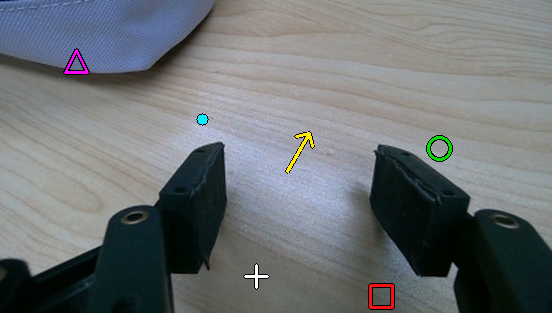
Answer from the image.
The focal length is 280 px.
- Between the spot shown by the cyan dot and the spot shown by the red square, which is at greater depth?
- The spot shown by the cyan dot
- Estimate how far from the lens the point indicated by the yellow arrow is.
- 4.8 inches
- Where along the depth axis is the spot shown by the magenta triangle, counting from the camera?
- 4.5 inches
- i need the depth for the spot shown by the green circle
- 4.7 inches
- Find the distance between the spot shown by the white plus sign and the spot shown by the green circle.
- 3.6 inches
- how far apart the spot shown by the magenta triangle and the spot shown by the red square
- 5.7 inches
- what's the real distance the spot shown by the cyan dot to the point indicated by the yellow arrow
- 1.9 inches
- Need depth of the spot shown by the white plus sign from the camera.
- 3.7 inches
